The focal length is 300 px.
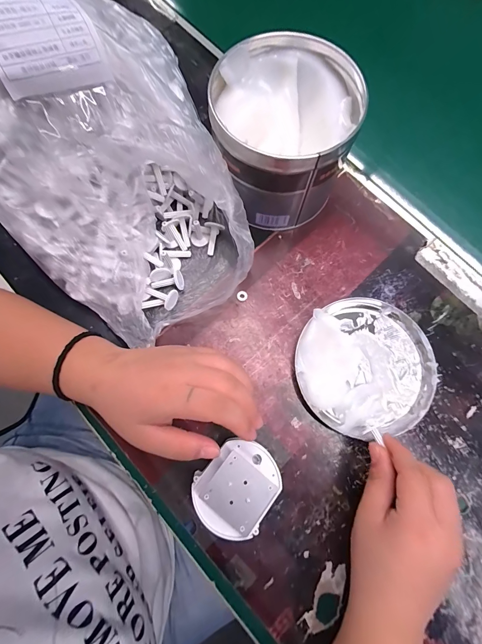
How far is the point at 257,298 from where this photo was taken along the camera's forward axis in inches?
12.04

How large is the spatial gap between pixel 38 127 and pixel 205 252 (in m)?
0.16

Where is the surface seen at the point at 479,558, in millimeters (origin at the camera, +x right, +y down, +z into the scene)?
(203, 200, 255)

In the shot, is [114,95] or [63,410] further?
[63,410]

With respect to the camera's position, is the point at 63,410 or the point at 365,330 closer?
the point at 365,330

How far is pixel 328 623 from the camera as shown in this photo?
0.24 metres

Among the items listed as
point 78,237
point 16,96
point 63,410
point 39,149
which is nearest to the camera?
point 16,96

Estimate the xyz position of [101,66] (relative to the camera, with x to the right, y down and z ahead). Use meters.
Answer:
(-0.106, -0.193, 0.227)

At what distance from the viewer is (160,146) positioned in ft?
0.74

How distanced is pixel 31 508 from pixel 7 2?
350 millimetres

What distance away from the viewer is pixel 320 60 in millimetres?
265

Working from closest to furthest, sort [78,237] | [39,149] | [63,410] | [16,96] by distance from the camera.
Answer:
1. [16,96]
2. [39,149]
3. [78,237]
4. [63,410]

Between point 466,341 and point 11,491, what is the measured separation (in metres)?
0.42

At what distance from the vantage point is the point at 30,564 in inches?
8.06

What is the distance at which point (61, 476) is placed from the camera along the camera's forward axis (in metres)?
0.27

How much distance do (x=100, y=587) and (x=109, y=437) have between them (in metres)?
0.11

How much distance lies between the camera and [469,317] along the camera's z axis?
306mm

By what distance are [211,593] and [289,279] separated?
0.43 metres

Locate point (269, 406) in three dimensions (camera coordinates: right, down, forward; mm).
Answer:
(27, 80, 283)

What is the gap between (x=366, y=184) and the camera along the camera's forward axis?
0.34m

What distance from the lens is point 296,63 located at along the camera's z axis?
0.27m

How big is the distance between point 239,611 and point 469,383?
28.7cm

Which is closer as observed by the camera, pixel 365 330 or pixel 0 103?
pixel 0 103
